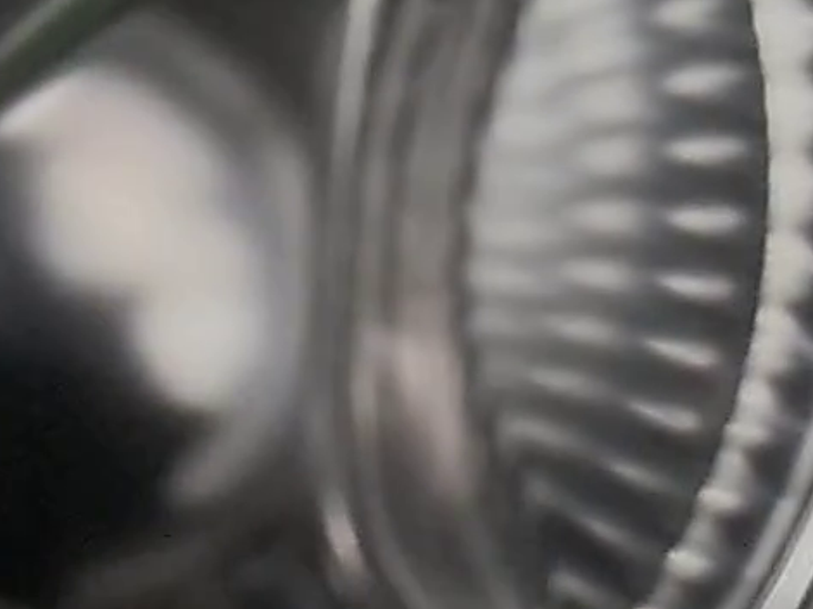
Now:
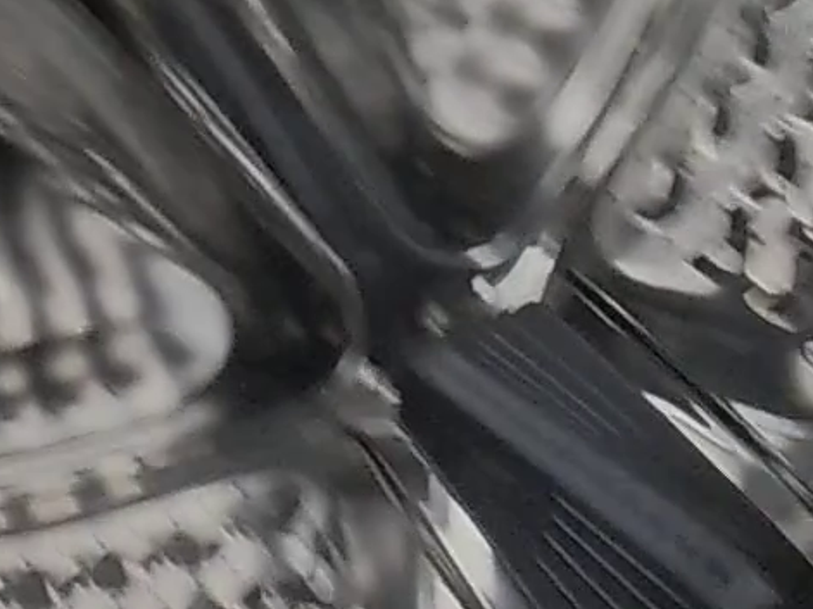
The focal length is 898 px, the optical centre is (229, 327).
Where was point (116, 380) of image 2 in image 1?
out of view
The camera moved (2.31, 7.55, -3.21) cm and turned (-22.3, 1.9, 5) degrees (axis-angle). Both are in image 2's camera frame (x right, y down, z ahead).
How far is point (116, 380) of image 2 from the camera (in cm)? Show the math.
Match in image 1: out of view, so can't triangulate
Estimated depth ≈ 30.9 cm
